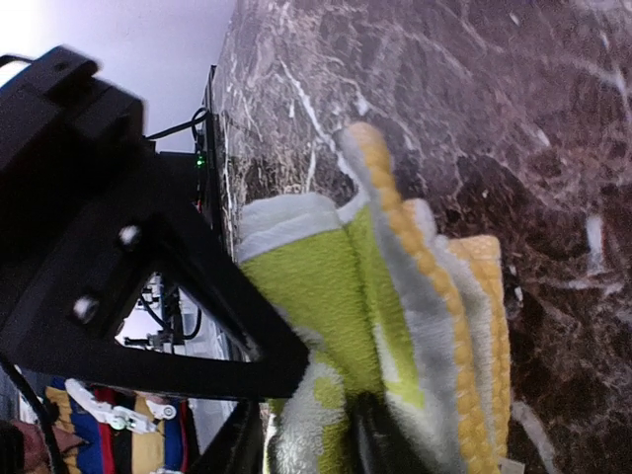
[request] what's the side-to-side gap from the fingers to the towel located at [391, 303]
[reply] The left-right offset of the towel located at [391, 303] with respect to the end effector is 2.0 cm to the right.
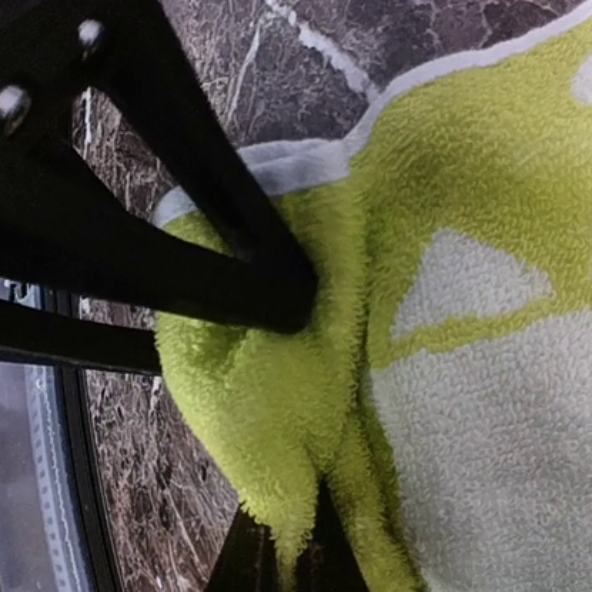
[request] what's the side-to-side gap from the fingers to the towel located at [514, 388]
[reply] The left-right offset of the towel with respect to the end effector is 3.4 cm to the right.
